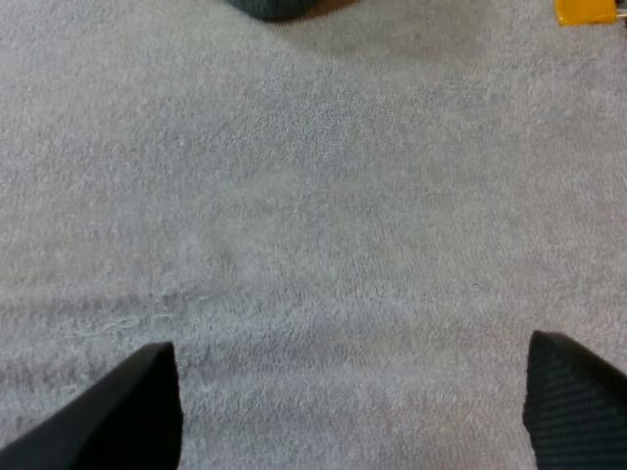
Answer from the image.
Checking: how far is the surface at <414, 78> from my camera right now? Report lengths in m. 0.368 m
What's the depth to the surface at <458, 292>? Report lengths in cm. 29.0 cm
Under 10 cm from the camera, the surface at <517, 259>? No
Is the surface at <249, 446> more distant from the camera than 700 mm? No
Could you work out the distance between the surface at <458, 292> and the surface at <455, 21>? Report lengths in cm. 19.5 cm
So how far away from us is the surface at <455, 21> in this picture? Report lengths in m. 0.388 m
